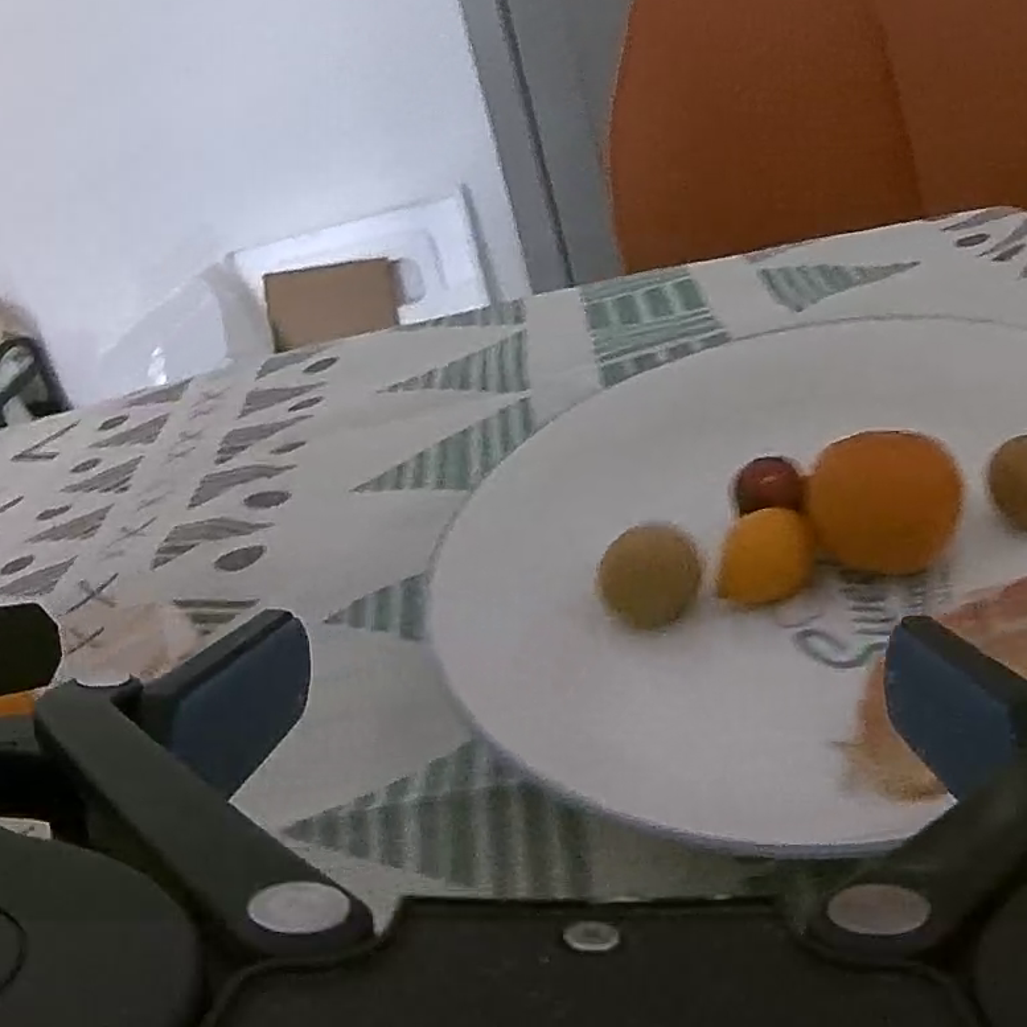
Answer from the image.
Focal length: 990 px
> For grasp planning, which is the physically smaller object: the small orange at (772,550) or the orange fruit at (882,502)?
the small orange
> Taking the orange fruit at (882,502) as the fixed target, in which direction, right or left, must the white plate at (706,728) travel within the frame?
right
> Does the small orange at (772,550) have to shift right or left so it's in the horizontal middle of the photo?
left
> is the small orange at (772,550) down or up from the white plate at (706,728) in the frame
up
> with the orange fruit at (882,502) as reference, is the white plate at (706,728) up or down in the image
down
